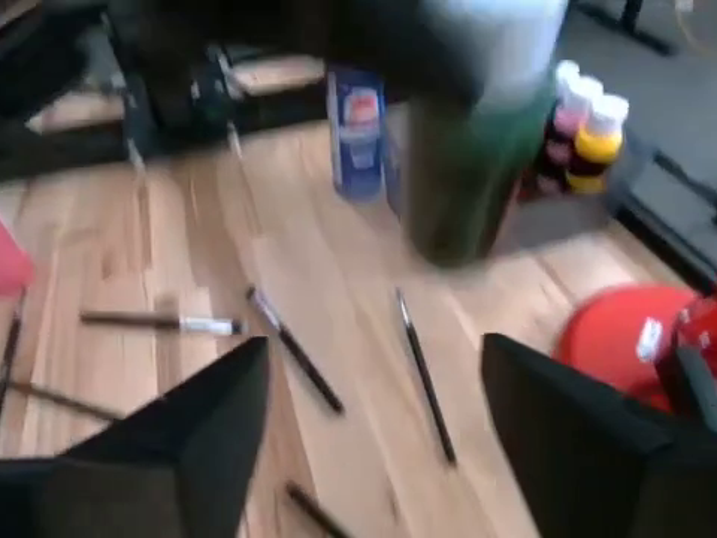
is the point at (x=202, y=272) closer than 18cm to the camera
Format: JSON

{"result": false}

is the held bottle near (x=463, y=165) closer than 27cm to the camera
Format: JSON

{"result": true}

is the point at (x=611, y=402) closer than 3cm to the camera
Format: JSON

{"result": false}

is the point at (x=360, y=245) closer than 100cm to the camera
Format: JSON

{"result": true}

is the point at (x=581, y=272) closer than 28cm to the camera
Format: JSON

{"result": false}

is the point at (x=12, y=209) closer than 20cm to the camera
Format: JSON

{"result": false}

